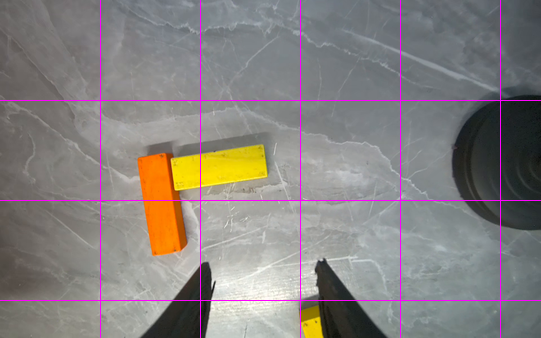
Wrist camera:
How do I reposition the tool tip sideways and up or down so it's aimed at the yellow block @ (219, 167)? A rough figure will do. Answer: 4 centimeters to the left and 1 centimeter up, roughly.
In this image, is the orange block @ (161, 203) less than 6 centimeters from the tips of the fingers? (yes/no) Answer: No
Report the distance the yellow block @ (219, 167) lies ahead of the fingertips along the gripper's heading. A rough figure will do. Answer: Something like 10 centimeters.
